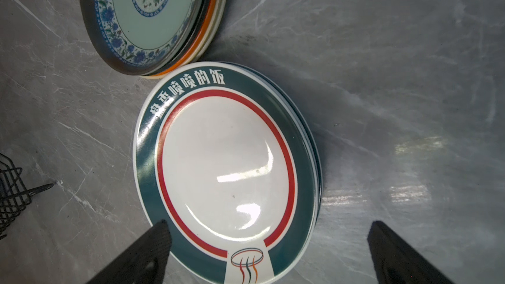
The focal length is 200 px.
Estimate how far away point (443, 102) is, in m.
0.13
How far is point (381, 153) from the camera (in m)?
0.14
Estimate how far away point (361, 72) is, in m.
0.14
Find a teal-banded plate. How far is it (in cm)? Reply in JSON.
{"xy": [225, 159], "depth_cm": 16.5}
